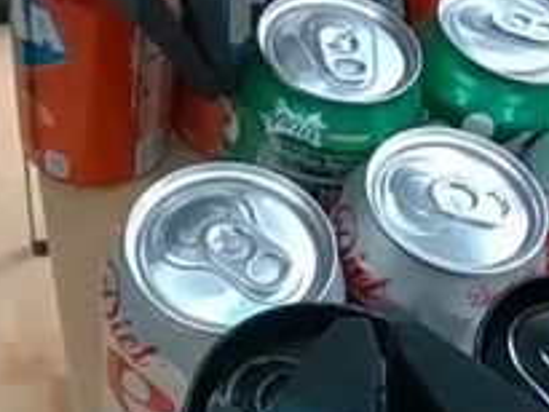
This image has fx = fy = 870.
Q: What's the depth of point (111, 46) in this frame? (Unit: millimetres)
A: roughly 317 mm
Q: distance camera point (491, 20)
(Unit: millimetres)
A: roughly 303 mm
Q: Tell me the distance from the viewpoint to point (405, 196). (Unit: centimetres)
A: roughly 24.7 cm
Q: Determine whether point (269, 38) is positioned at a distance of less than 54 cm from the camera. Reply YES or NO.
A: YES
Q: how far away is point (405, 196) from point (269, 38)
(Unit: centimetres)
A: roughly 7.0 cm
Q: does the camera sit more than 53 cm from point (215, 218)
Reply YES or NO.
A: NO
